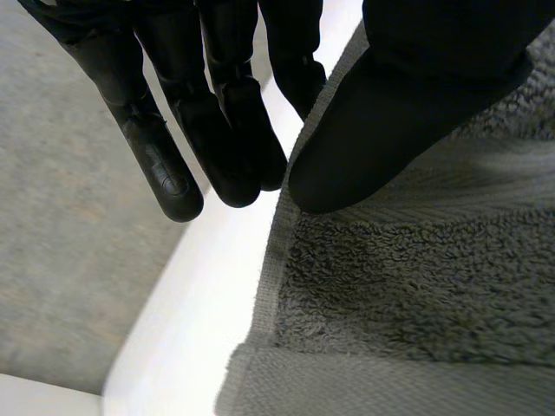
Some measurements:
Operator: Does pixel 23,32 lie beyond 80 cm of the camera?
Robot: No
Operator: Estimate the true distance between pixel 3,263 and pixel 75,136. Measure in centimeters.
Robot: Roughly 21.1 cm
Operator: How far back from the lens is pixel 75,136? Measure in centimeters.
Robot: Roughly 52.1 cm
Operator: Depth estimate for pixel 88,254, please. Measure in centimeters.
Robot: Roughly 54.0 cm
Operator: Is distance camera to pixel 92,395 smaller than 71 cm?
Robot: Yes
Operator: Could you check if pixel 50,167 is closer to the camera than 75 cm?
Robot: Yes
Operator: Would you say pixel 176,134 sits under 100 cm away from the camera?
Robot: Yes
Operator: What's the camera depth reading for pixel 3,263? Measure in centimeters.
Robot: Roughly 48.9 cm
